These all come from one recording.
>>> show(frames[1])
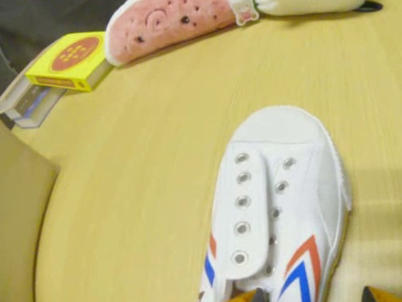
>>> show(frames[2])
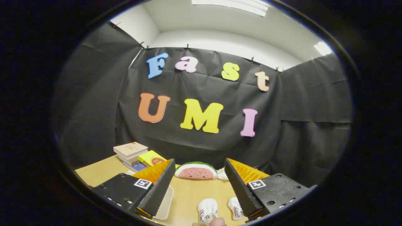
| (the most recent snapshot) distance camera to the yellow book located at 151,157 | 59.7 centimeters |
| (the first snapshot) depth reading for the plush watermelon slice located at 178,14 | 40.6 centimeters |
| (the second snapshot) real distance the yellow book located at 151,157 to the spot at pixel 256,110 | 103.9 centimeters |
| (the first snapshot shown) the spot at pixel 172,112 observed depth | 33.7 centimeters |
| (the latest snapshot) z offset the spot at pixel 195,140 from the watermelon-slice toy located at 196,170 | 32.3 centimeters |
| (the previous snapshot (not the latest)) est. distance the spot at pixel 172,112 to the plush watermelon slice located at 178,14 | 21.1 centimeters |
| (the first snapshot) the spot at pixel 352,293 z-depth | 12.0 centimeters |
